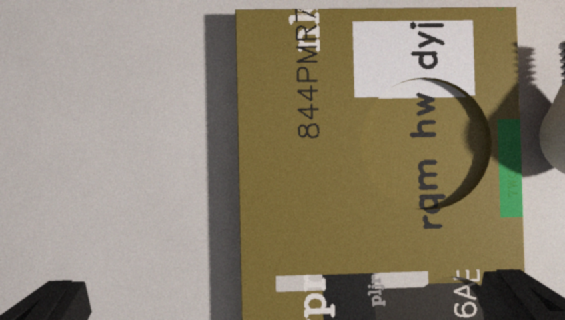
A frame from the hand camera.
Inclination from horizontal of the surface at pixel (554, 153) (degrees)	83
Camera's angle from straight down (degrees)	3
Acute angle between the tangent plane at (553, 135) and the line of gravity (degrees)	12
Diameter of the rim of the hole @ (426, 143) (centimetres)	5.3
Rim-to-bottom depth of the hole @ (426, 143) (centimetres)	0.4
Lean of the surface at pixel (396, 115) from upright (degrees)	90
